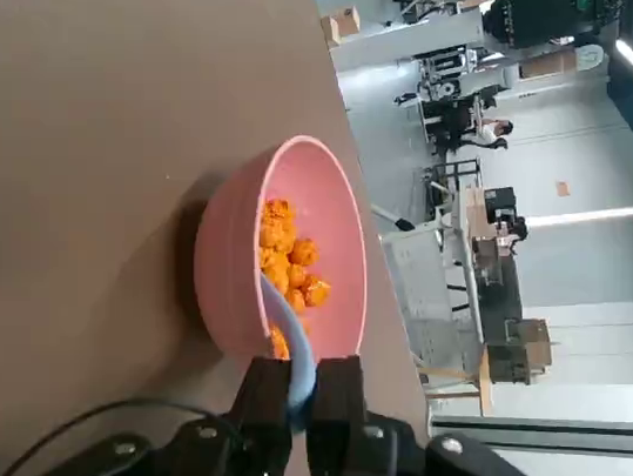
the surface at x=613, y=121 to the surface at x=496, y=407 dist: 4.96m
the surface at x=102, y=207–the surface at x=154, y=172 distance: 0.04m
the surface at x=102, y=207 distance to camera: 0.18m
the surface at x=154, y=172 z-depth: 0.21m
